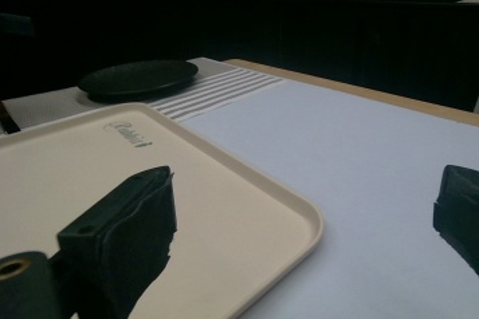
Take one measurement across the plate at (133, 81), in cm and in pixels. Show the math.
Physical span ≈ 19.3 cm
Opposite edges: (79, 87), (194, 74)
Apparent span = √((194 − 79)² + (87 − 74)²) = 116 px
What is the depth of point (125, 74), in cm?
57.6
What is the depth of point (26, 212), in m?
0.250
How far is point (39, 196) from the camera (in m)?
0.269
